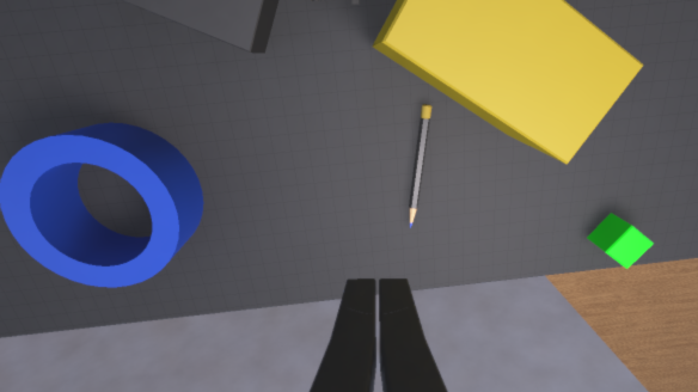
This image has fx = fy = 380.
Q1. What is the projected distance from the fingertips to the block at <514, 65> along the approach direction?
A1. about 12.2cm

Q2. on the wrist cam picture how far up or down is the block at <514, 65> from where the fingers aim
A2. 5.6cm up

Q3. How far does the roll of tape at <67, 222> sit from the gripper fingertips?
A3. about 29.3cm

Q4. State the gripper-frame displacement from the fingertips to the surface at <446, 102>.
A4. 5.4cm to the right, 2.7cm up and 21.6cm forward

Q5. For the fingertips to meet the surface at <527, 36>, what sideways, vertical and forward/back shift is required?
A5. 7.7cm to the right, 6.9cm up and 12.3cm forward

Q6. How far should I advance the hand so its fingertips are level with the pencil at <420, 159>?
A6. about 20.7cm

